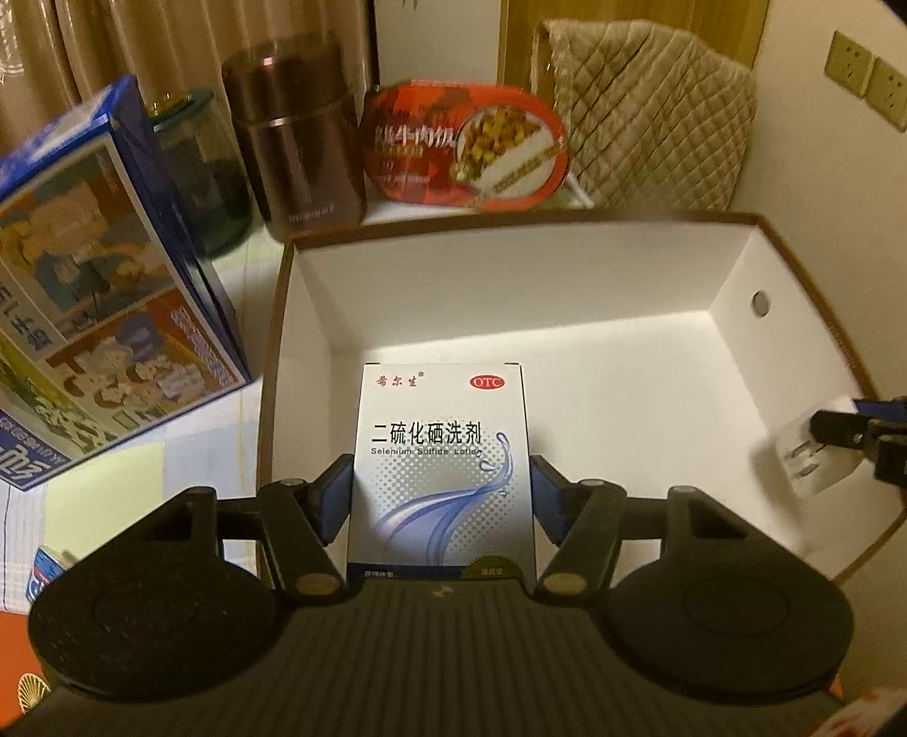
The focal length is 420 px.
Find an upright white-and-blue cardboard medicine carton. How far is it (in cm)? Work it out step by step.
Location: (440, 465)
Edges: (353, 472), (529, 473)
Span in the image = sqrt((529 - 353)**2 + (473 - 472)**2) = 176 px
Physical span ~ 5.7 cm
Depth = focal length * physical span / span in the image = 420 * 5.7 / 176 = 13.6 cm
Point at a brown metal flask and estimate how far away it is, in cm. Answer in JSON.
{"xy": [298, 142], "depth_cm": 31.1}
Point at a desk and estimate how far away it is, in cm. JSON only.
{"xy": [250, 267], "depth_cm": 37.6}
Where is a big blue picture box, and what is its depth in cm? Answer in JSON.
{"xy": [102, 272], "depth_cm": 16.8}
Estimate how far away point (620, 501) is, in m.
0.090
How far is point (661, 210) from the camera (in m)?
0.243
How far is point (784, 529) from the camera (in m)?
0.224
